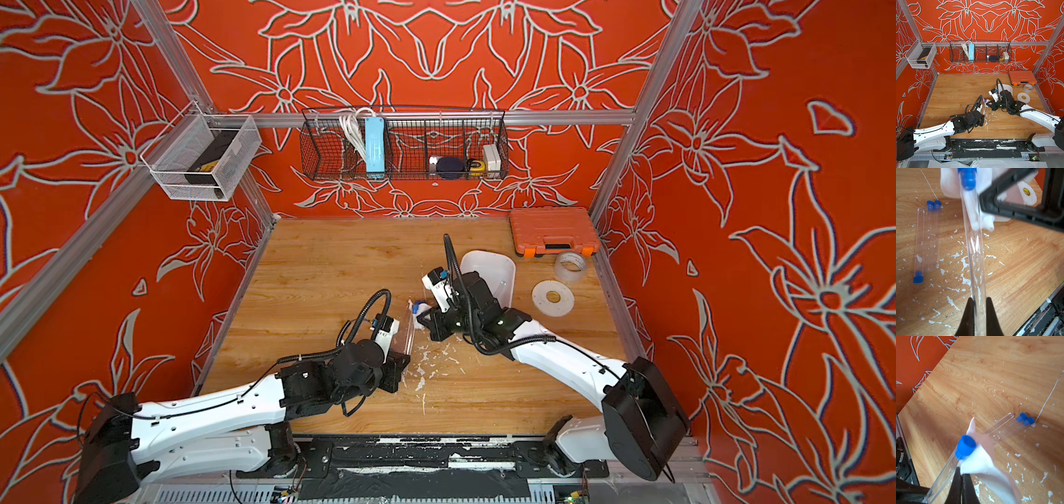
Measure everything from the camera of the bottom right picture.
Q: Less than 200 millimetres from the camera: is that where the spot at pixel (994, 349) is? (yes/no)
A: No
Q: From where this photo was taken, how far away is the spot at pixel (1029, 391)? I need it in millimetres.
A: 282 millimetres
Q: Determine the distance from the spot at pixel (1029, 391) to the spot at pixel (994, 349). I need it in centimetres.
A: 23.1 centimetres
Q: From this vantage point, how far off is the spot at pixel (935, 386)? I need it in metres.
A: 0.450 metres
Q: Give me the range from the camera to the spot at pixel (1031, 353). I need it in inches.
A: 12.8 inches
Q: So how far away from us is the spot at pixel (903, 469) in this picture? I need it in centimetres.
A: 31.4 centimetres
